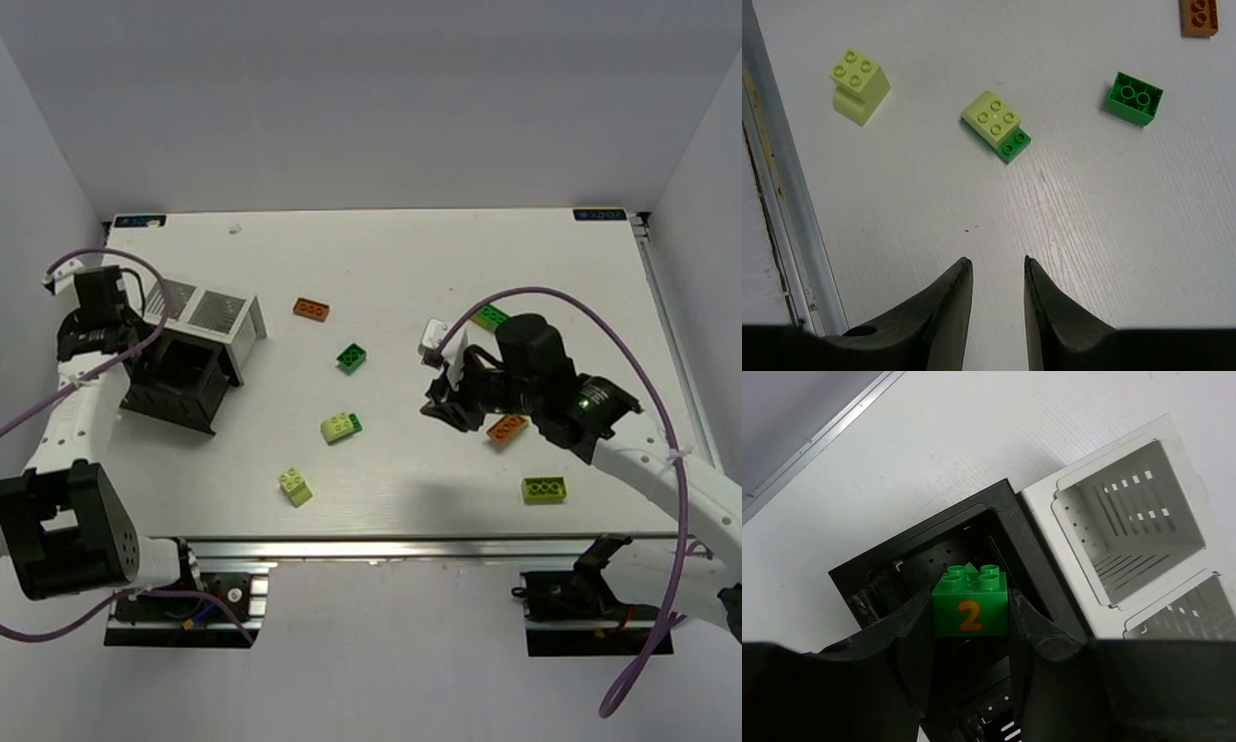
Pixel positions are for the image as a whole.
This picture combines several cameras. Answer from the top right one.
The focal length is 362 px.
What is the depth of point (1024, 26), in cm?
36.8
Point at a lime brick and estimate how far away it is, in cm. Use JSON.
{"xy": [861, 85], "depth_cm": 30.7}
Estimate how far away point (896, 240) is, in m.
0.327
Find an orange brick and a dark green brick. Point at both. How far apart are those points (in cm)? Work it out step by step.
Orange brick: at (1199, 15), depth ≈ 37.5 cm
Dark green brick: at (1135, 99), depth ≈ 34.2 cm
Gap in the image plane ≈ 12.9 cm
Depth gap = 37.5 - 34.2 = 3.3 cm
Total distance = √(gap in the image plane² + depth gap²) = √(12.9² + 3.3²) = 13.3 cm
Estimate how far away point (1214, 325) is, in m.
0.337
